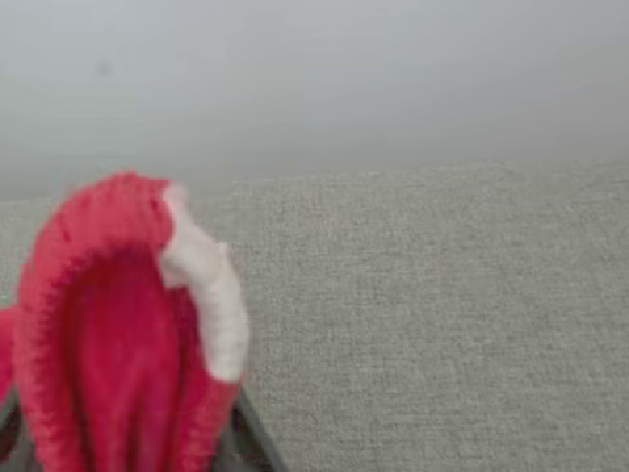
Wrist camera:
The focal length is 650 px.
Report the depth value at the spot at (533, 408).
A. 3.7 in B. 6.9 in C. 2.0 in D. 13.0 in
B

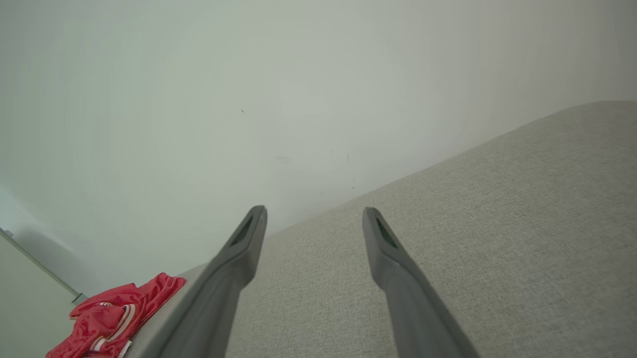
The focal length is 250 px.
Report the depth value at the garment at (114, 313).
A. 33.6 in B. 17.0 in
B

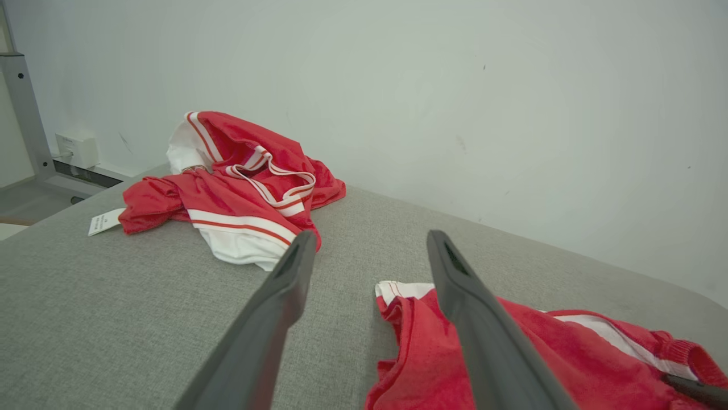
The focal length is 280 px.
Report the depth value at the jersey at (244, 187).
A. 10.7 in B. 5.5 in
A

